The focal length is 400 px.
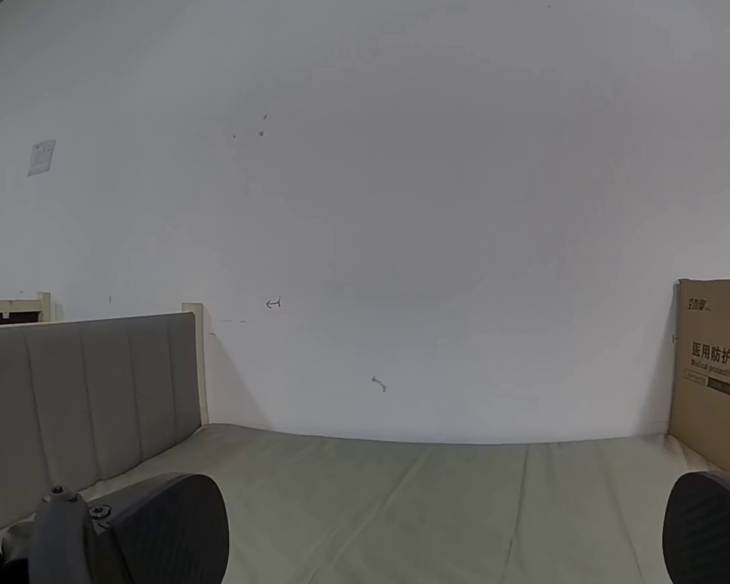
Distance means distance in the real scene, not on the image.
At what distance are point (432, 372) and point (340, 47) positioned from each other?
3.587ft

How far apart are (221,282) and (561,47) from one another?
4.451 feet

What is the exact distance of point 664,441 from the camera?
2.896ft

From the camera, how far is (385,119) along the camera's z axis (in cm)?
114.5

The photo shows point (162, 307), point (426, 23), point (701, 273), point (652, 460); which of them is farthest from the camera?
point (162, 307)

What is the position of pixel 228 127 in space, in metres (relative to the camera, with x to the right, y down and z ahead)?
(-0.490, -0.552, 1.256)

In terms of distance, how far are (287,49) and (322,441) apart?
1.283 meters

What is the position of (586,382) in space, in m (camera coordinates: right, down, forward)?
(0.646, 0.278, 1.028)

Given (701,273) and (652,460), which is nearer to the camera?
(652,460)

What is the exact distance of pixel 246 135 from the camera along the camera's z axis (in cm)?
124.1

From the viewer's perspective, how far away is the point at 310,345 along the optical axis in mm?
1193

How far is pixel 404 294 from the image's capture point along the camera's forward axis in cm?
113.6

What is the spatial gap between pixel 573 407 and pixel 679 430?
360mm

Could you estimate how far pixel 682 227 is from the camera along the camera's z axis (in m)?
0.952

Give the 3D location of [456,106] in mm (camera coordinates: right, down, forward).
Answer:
(262, -569, 1100)

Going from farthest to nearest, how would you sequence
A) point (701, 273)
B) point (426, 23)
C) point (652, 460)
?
point (426, 23) → point (701, 273) → point (652, 460)

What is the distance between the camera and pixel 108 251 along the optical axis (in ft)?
4.462

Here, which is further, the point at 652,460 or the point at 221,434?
the point at 221,434

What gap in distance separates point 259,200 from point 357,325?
0.504m

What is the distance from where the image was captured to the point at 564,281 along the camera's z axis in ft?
3.417

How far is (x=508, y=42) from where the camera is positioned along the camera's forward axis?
106.2 cm

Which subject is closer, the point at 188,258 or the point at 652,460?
the point at 652,460

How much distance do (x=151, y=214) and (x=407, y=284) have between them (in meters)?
0.962
